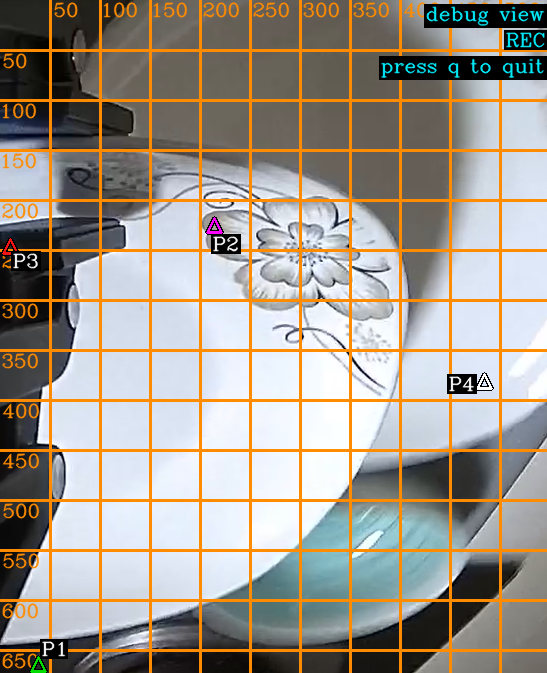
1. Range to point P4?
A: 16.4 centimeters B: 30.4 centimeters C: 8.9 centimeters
B
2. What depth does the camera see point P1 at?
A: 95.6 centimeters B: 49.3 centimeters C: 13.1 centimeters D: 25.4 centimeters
B
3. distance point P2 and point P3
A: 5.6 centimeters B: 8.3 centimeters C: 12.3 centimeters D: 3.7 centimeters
B
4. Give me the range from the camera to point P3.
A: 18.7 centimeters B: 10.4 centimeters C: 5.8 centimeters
B
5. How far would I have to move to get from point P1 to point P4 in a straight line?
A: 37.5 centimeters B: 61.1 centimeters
A
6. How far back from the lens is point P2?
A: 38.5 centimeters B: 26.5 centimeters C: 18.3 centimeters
C
